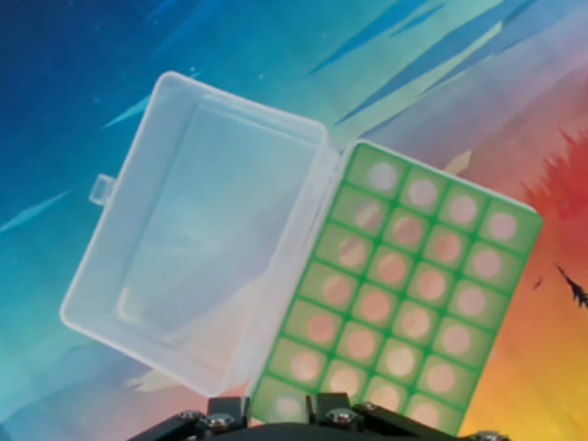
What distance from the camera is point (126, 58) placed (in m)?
0.423

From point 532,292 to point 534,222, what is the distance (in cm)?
14.8

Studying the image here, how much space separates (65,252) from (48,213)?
25mm

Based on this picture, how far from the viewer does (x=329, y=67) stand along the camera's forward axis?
42.6cm

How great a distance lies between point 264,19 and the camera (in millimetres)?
425

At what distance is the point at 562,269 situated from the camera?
0.425 meters

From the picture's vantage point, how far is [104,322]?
13.51 inches

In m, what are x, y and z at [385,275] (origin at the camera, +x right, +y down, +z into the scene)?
(0.038, 0.023, 0.288)

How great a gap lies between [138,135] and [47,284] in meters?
0.144

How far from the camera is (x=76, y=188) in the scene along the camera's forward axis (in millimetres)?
421

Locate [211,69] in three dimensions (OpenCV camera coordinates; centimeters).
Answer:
(-5.0, -9.2, 42.4)

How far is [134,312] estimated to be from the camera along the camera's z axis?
418mm

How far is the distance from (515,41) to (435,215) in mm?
190

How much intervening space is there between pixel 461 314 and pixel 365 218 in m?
0.056

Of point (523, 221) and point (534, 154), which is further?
point (534, 154)

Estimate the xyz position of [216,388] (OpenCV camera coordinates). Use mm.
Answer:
(-34, 74, 306)

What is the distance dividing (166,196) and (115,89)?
0.072m

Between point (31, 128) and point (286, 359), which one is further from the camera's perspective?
point (31, 128)

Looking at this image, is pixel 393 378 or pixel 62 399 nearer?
pixel 393 378

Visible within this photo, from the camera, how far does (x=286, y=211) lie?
1.387 ft

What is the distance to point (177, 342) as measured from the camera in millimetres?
417
